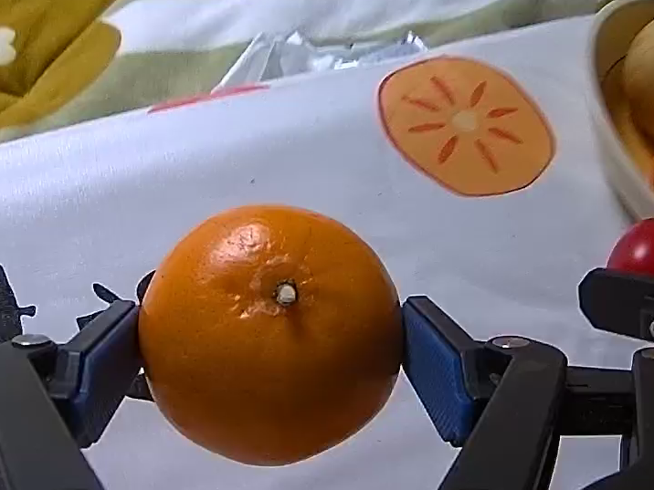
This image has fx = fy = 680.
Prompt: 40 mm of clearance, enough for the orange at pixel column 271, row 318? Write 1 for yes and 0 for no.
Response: 0

